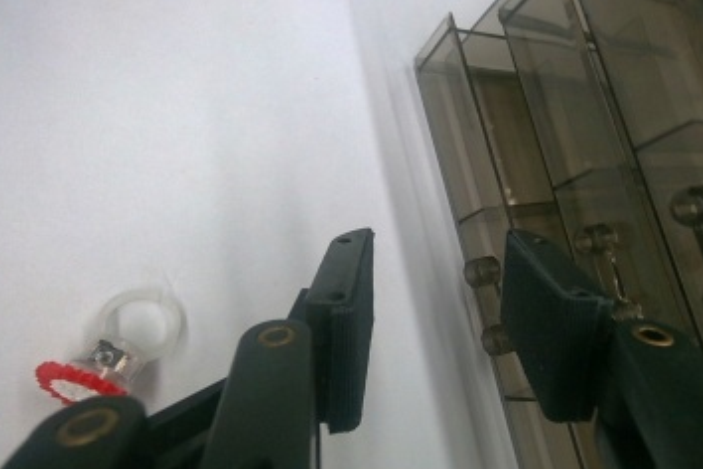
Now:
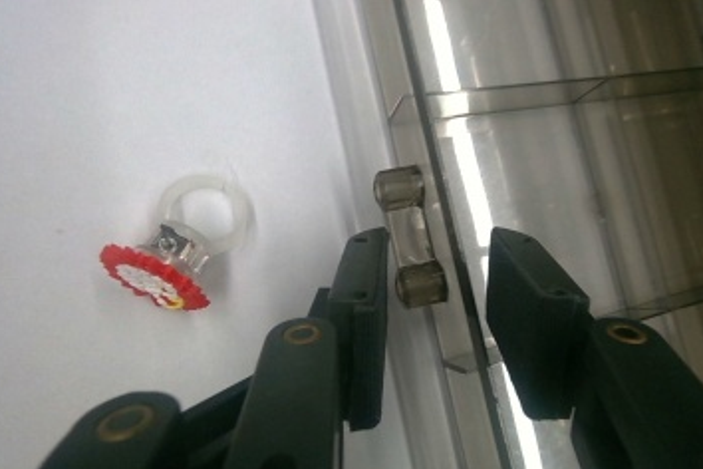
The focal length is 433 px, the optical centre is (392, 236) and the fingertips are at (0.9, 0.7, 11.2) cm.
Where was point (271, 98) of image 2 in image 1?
[208, 218]
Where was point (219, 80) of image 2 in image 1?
[162, 203]
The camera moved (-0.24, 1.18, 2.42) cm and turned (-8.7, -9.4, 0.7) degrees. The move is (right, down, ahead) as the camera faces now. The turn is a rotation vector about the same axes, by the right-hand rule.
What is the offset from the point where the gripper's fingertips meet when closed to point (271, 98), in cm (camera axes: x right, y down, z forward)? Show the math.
Match in image 1: (208, 218)
Lens distortion: small
Without the rotation = (208, 218) rotated by (8.7, 9.4, -0.7) degrees = (284, 156)
Parallax in y = 156 - 98 = 58 px
Pixels from centre = 156 - 236 = -80 px
Depth = (focal length · move down - pixels from centre · move ahead) / parallax = (433 · 1.18 - (-80) · 2.42) / 58 = (510.94 - (-193.6)) / 58 = 704.54 / 58 = 12.1 cm
Right of the camera = (x - centre x) · depth / focal length = (271 - 392) · 12.1 / 433 = -3.4 cm
Down from the camera = (y - centre y) · depth / focal length = (98 - 236) · 12.1 / 433 = -3.9 cm
From the fingertips = (right, down, depth) - fingertips = (-3.4, -3.9, 12.1) - (0.9, 0.7, 11.2) = (-4.3, -4.6, 0.9) cm
Is that point where the fingertips would close? no
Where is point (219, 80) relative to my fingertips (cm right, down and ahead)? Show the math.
Match in image 1: (162, 203)
Lens distortion: small
Without the rotation = (162, 203) rotated by (8.7, 9.4, -0.7) degrees = (242, 142)
Parallax in y = 142 - 80 = 62 px
Pixels from centre = 142 - 236 = -94 px
Depth = (focal length · move down - pixels from centre · move ahead) / parallax = (433 · 1.18 - (-94) · 2.42) / 62 = (510.94 - (-227.48)) / 62 = 738.42 / 62 = 11.9 cm
Right of the camera = (x - centre x) · depth / focal length = (219 - 392) · 11.9 / 433 = -4.8 cm
Down from the camera = (y - centre y) · depth / focal length = (80 - 236) · 11.9 / 433 = -4.3 cm
From the fingertips = (right, down, depth) - fingertips = (-4.8, -4.3, 11.9) - (0.9, 0.7, 11.2) = (-5.7, -5.0, 0.7) cm
Is that point where the fingertips would close? no
